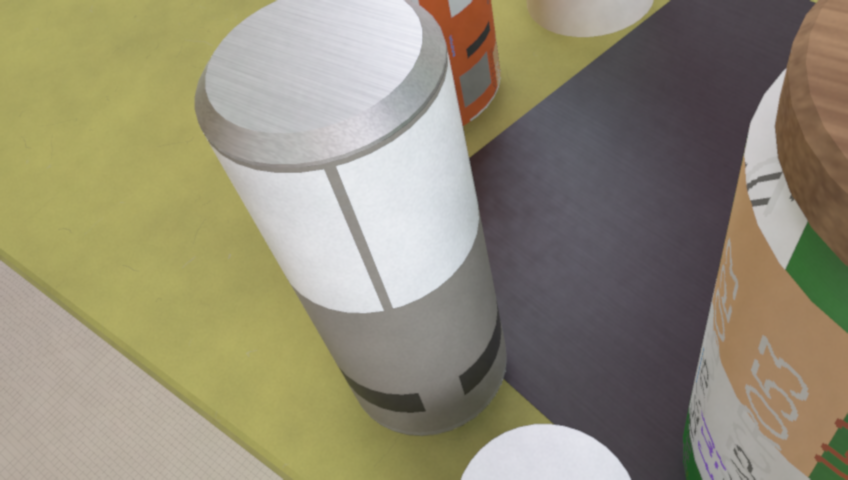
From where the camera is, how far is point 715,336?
0.156 m

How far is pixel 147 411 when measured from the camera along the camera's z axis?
1.354 meters

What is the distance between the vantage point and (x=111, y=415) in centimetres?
136.3

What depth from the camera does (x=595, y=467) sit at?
18.2 cm

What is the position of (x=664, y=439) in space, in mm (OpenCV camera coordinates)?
(72, 60, 226)

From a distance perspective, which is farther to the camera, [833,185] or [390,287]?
[390,287]

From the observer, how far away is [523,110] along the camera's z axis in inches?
12.70

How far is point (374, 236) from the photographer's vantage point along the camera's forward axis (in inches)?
6.17

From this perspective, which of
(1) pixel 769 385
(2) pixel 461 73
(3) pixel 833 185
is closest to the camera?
(3) pixel 833 185

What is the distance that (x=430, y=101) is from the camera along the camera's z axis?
14.4 cm

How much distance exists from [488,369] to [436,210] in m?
0.079

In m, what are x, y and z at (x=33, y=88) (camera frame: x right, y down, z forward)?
(-0.208, -0.081, 0.400)

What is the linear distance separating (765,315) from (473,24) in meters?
0.191

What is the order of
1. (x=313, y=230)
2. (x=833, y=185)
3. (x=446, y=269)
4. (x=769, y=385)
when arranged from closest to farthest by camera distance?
1. (x=833, y=185)
2. (x=769, y=385)
3. (x=313, y=230)
4. (x=446, y=269)

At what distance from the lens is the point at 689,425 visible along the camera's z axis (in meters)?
0.201

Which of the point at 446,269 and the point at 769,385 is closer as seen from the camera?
the point at 769,385

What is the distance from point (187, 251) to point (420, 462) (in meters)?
0.137

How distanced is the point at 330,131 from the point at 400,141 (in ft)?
0.045

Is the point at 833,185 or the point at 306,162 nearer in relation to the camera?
the point at 833,185

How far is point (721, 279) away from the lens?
149 mm

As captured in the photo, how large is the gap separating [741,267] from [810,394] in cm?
2.3

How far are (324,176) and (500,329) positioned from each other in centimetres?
10.7

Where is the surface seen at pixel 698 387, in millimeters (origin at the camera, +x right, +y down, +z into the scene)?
(67, 36, 182)
